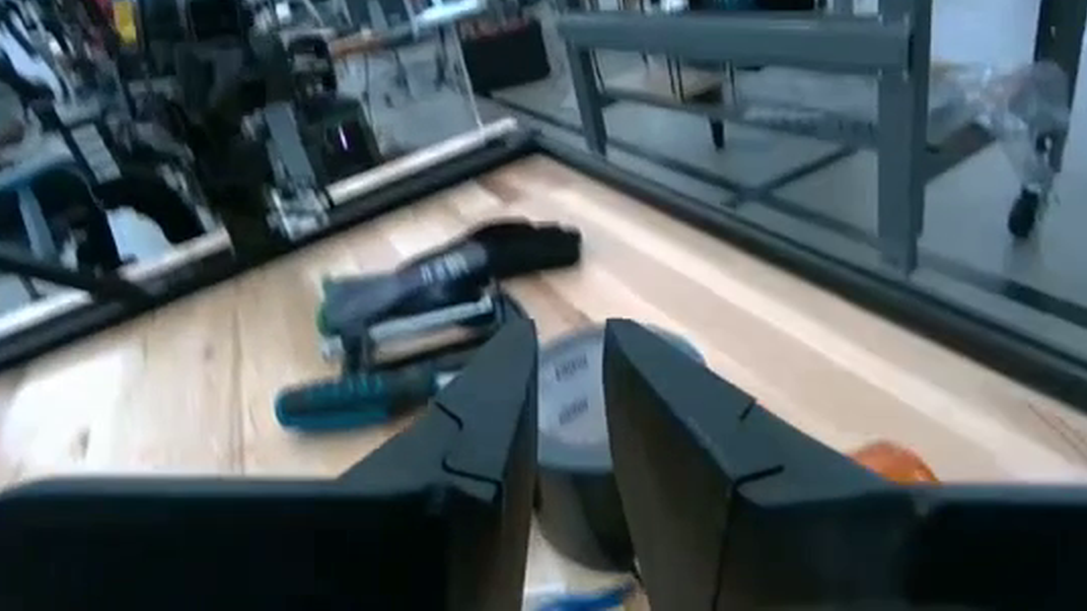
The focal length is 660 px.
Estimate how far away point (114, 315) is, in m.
0.730
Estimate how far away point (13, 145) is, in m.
2.271
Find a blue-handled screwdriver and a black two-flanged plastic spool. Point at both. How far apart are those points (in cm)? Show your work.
Blue-handled screwdriver: at (353, 400), depth ≈ 45.0 cm
Black two-flanged plastic spool: at (578, 502), depth ≈ 29.8 cm
Offset across the image ≈ 13.8 cm
Depth offset = 45.0 - 29.8 = 15.2 cm
Total distance = √(offset across the image² + depth offset²) = √(13.8² + 15.2²) = 20.5 cm
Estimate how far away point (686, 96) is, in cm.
202.6
